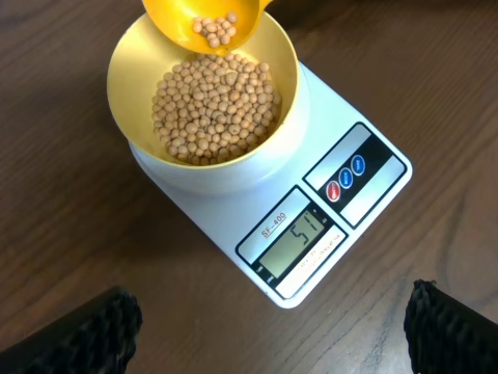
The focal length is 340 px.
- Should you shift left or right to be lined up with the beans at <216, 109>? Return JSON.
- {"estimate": "left"}
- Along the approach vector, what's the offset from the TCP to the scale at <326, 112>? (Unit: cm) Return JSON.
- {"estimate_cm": 19.8}
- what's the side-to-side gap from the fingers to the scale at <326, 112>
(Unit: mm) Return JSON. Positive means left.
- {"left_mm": -41}
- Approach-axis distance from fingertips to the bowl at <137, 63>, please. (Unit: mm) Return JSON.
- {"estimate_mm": 170}
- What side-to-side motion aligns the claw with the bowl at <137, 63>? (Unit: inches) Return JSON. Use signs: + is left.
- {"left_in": 3.6}
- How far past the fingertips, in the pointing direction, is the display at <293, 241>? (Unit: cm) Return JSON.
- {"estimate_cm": 13.5}
